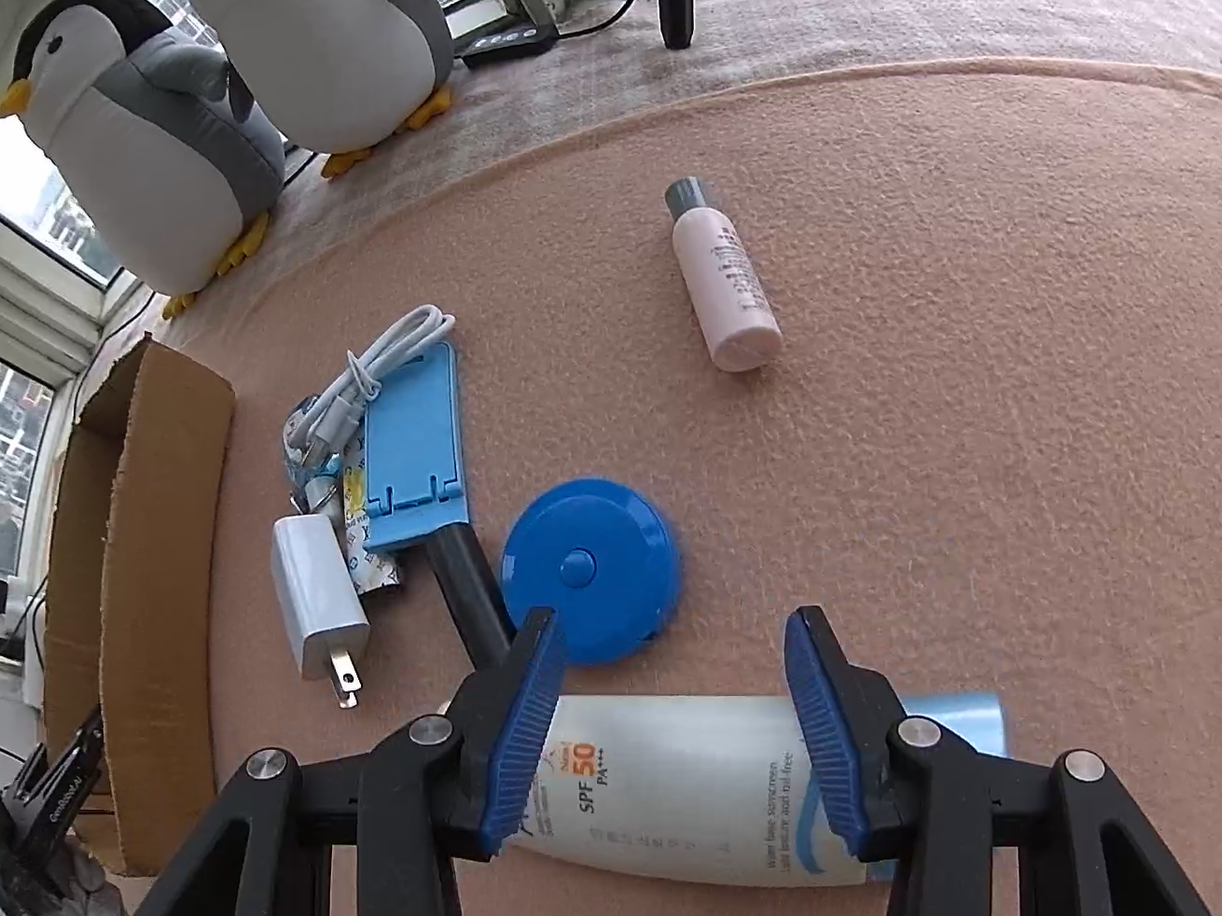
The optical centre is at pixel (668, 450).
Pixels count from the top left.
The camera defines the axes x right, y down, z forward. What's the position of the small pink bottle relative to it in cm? (1.8, -3.7, 14.7)
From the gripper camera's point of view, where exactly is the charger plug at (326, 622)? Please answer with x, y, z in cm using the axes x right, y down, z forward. (-10.6, 4.6, 14.8)
